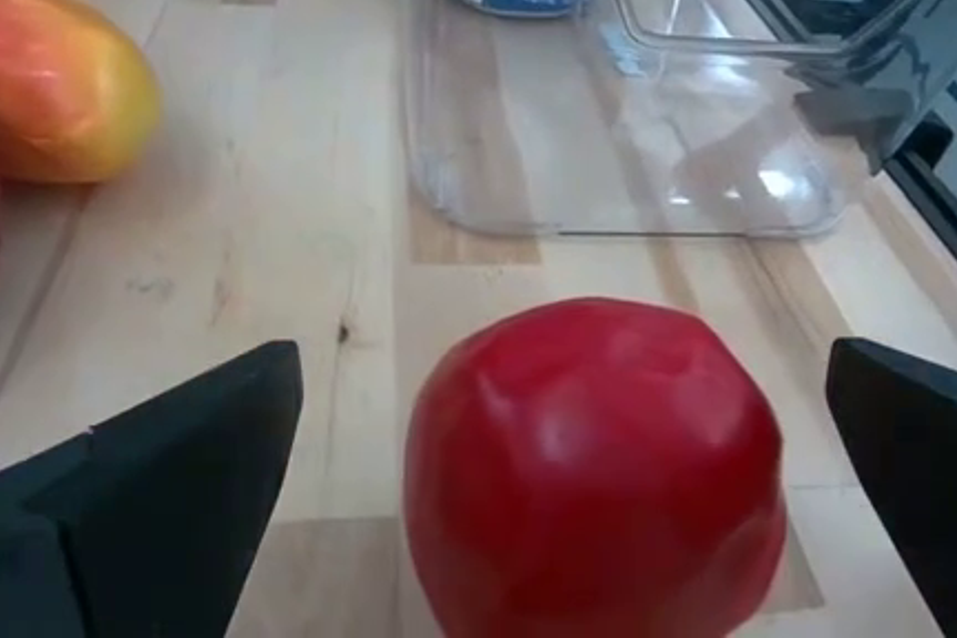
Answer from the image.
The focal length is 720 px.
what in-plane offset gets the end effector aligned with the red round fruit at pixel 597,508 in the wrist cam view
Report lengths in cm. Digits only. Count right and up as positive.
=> +0.2, -1.2
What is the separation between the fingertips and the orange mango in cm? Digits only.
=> 15.9
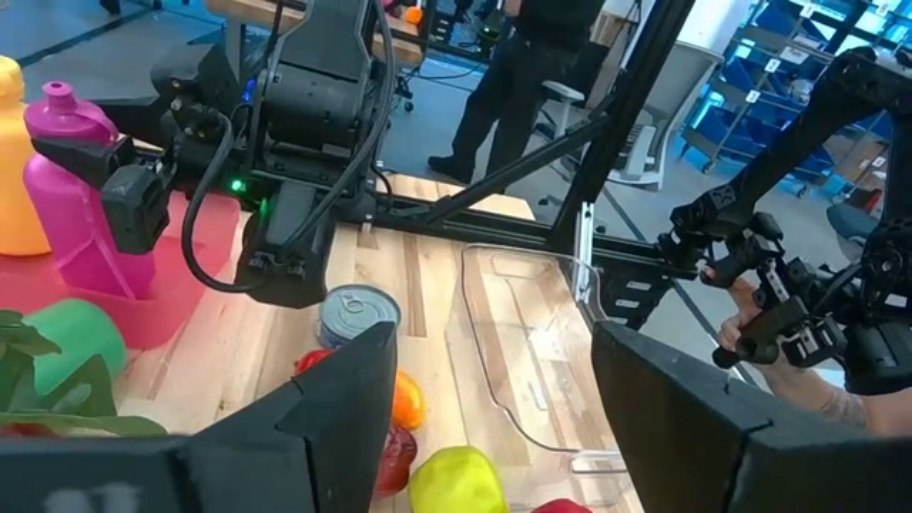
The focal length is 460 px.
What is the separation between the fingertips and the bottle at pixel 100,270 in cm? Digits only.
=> 40.7
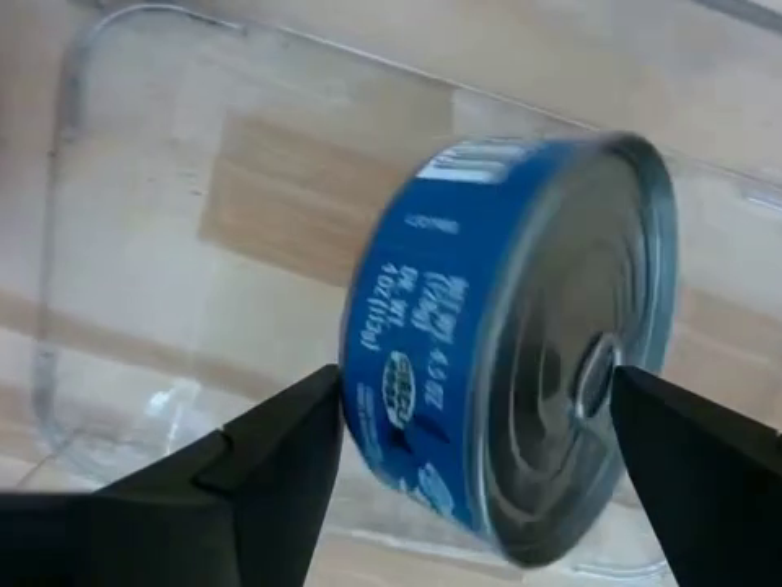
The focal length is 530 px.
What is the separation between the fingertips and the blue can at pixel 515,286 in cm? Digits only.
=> 3.3
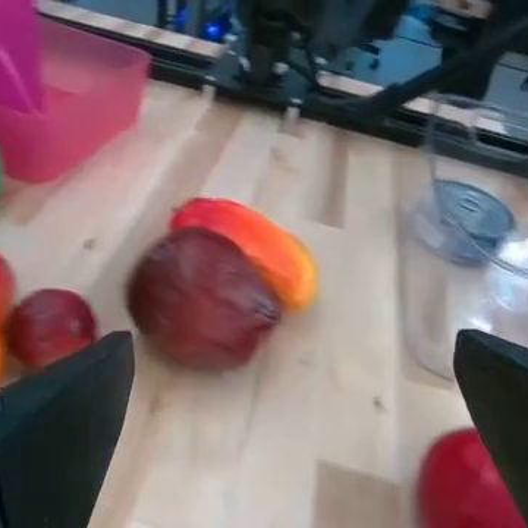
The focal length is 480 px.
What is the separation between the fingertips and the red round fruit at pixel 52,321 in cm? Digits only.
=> 18.7
